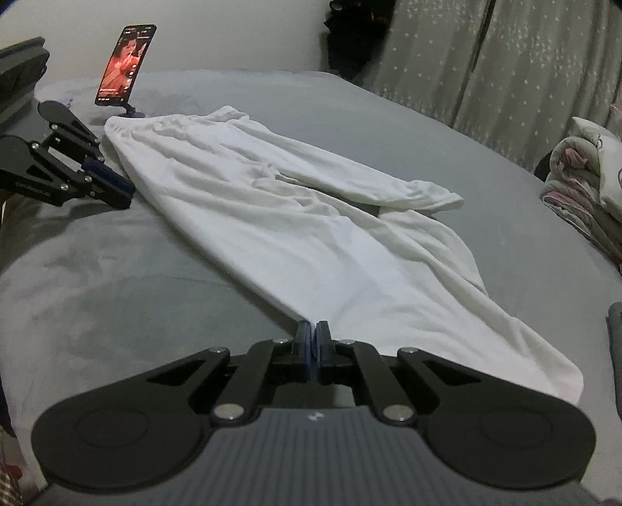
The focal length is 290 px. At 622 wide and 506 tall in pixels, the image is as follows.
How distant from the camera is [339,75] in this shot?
228.0cm

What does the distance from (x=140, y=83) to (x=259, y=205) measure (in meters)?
0.81

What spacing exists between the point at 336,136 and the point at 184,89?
0.48 m

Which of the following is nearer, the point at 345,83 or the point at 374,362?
the point at 374,362

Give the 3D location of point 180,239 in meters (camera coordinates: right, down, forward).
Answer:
(-0.103, -0.014, 0.209)

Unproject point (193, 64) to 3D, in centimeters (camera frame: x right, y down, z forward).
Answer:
(-81.1, -131.3, 151.9)

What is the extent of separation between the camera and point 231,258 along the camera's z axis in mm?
200

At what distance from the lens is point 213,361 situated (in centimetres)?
8.3

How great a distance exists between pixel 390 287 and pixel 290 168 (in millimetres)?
182

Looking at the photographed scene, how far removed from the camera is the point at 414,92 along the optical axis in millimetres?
2171

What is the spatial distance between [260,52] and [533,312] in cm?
239.4

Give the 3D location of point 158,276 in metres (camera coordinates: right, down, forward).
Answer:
(-0.105, 0.012, 0.177)

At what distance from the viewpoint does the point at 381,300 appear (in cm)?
19.8

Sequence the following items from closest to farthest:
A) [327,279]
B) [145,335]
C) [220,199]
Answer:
[145,335] < [327,279] < [220,199]

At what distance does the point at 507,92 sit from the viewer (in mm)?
1638

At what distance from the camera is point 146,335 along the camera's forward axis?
0.14m

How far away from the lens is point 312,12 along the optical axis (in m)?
1.87

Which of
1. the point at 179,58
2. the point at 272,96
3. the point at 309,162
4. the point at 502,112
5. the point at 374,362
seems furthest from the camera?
the point at 502,112

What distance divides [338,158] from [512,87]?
233.1 cm

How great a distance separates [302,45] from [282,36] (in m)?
0.25

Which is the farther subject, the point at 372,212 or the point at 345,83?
the point at 345,83

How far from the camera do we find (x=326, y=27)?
2102 mm

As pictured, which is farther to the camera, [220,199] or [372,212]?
[372,212]
